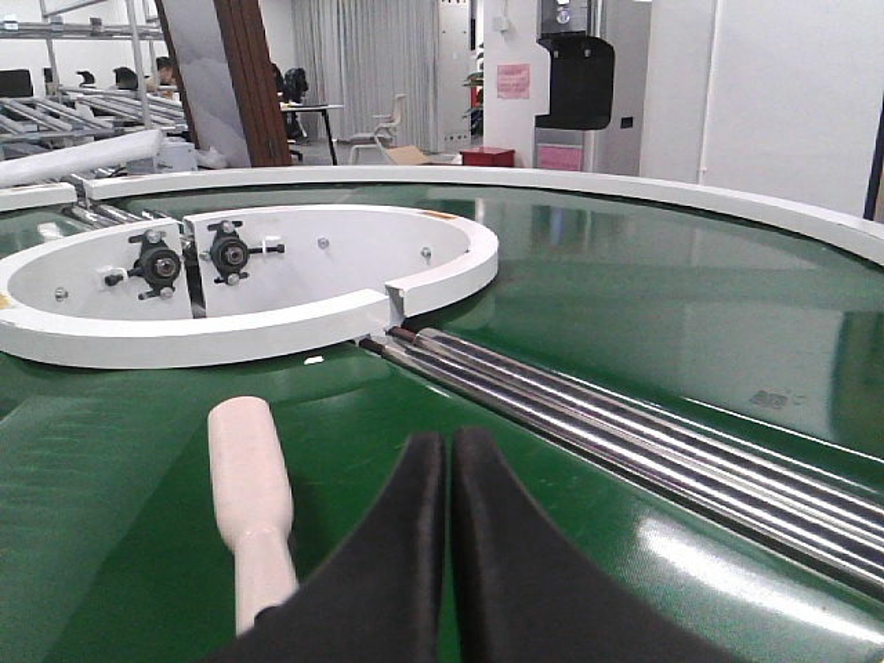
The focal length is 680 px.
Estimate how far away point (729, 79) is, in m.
3.350
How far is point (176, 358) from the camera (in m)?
0.614
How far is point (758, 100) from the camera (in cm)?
328.5
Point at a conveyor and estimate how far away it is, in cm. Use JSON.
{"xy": [663, 290], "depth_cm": 82.7}
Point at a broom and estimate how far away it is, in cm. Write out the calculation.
Position in the image: (250, 504)
Edge pixels: (216, 519), (293, 506)
Apparent size = √((293 - 216)² + (519 - 506)²) = 78 px
True size ≈ 4.1 cm
Distance from the camera = focal length · true size / apparent size = 680 · 4.1 / 78 = 35.7 cm
